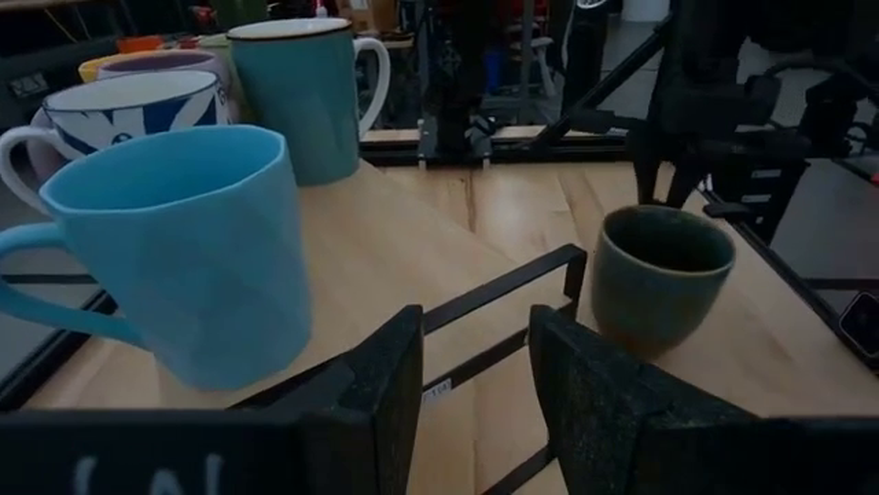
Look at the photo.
Query: How far do I shift left or right to line up with the blue mug at (180, 248)?
Result: 10.1 cm left, approximately.
Query: fingertips to the blue mug at (180, 248), forward component along the tool axis only?
Result: 4.7 cm in the pointing direction.
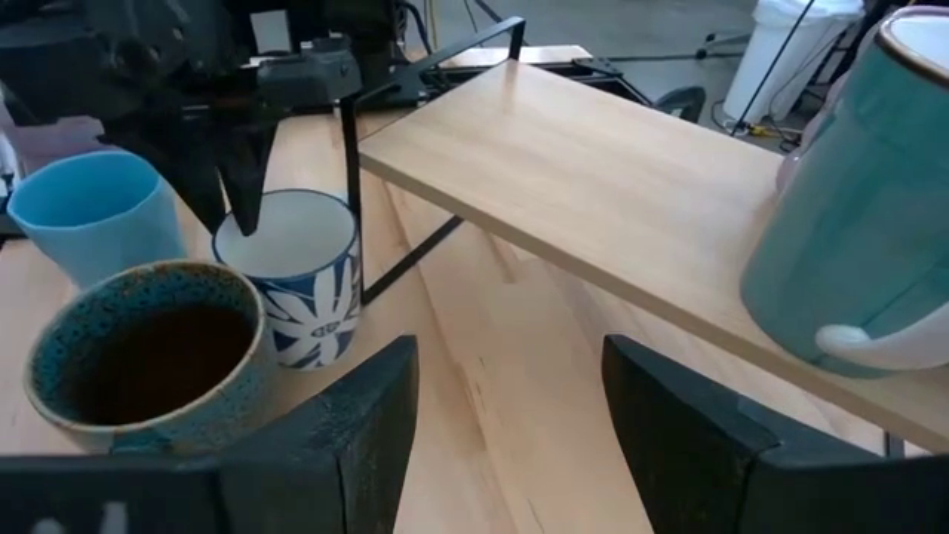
Query: How far do I shift left or right to line up with the sloping board at (623, 178)?
Result: 8.5 cm right, approximately.
Query: fingertips to the sloping board at (623, 178), forward component along the tool axis only?
Result: 20.8 cm in the pointing direction.
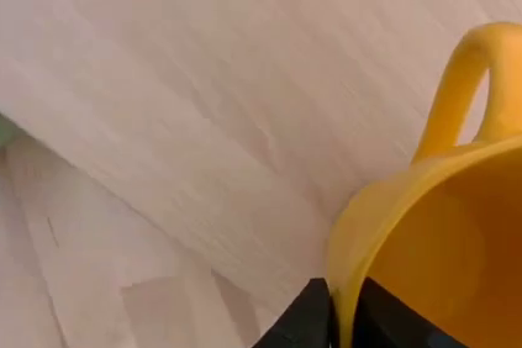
Query: How far do I shift left or right to line up with the orange mug at (507, 235)?
Result: 6.2 cm right, approximately.
Query: fingertips to the orange mug at (507, 235), forward component along the tool axis only?
Result: 3.9 cm in the pointing direction.
